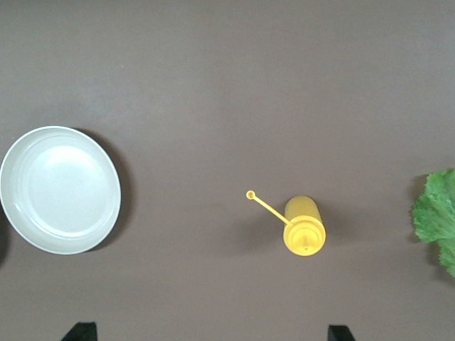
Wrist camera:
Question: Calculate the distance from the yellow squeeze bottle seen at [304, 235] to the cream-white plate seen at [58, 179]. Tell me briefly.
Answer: 40.2cm or so.

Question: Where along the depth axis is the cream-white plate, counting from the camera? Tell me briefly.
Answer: 61.1cm from the camera.

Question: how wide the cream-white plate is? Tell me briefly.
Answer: That'd be about 19.6cm.

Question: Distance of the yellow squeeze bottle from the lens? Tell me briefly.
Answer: Its depth is about 43.7cm.

